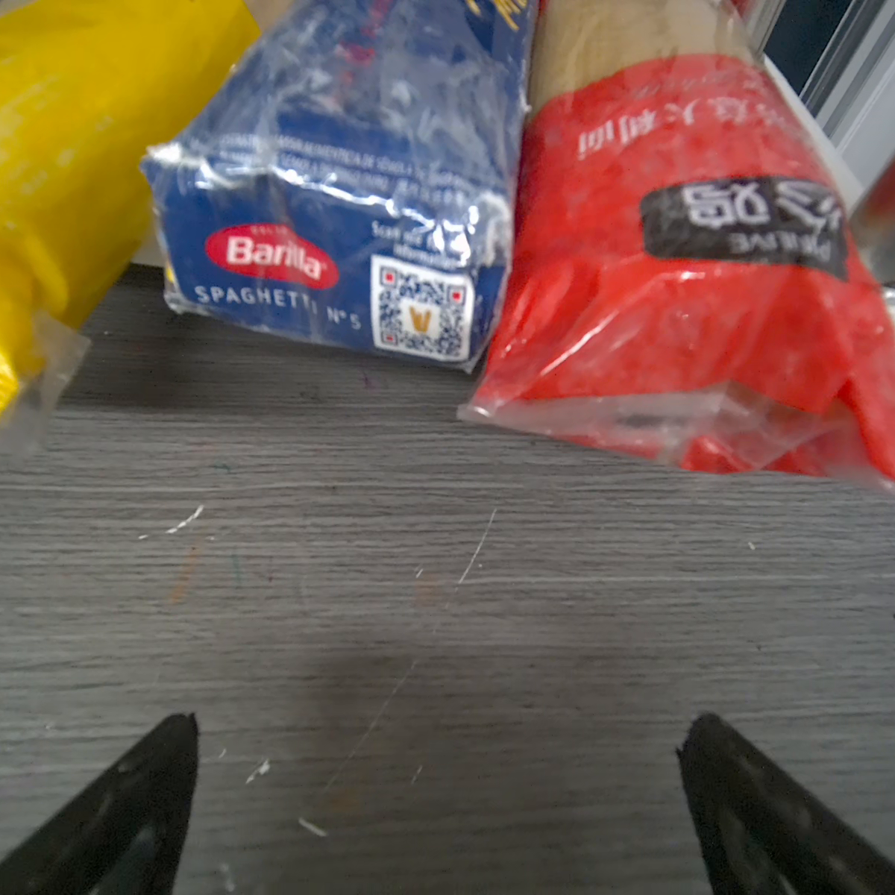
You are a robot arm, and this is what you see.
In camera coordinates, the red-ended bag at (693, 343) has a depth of eight centimetres.
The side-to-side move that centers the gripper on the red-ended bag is four centimetres right.
